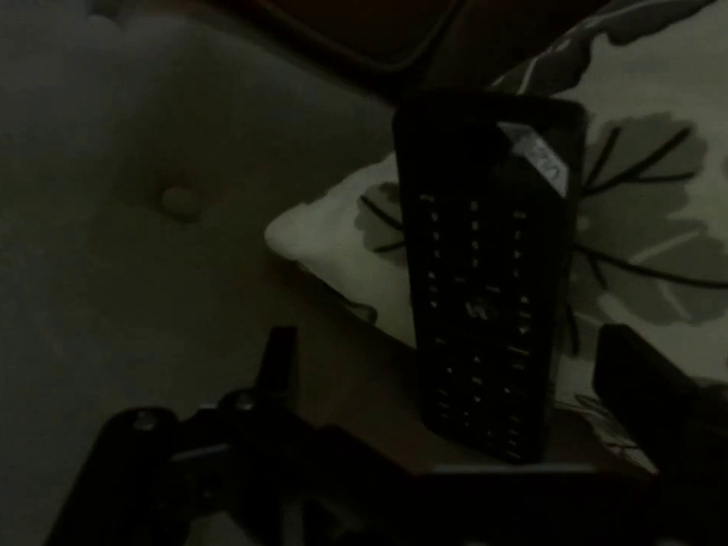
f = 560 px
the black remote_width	5.5 cm
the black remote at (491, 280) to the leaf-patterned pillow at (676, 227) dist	6.1 cm
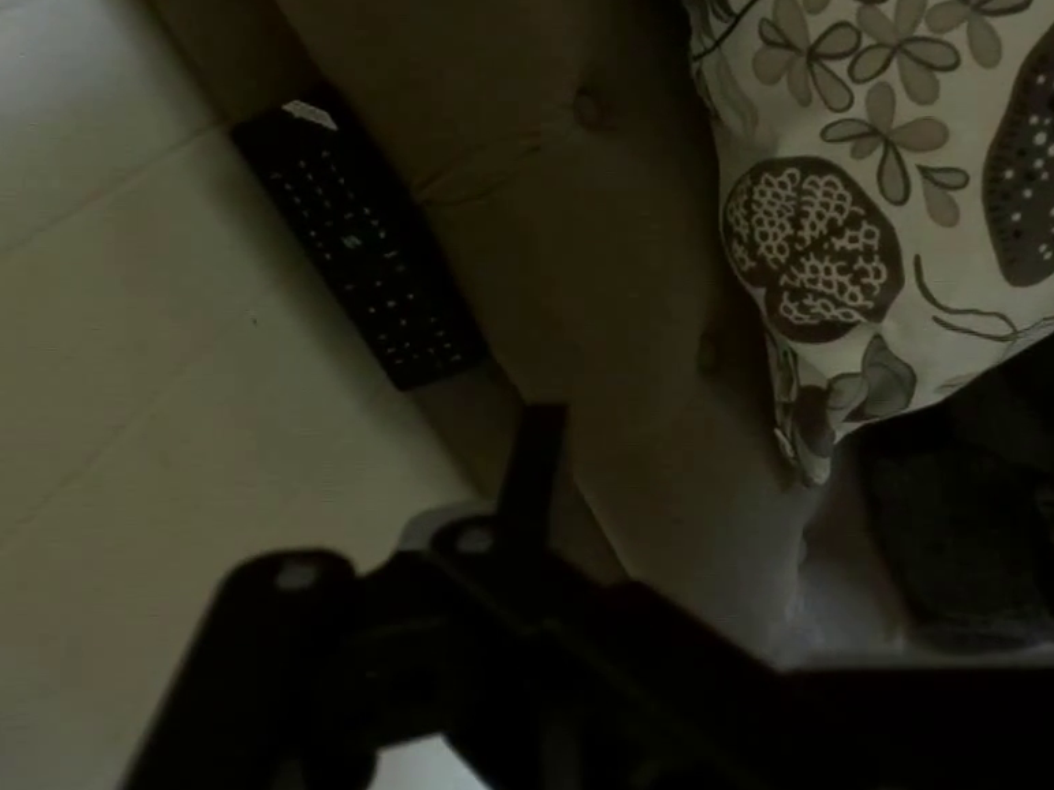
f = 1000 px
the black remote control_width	6.2 cm
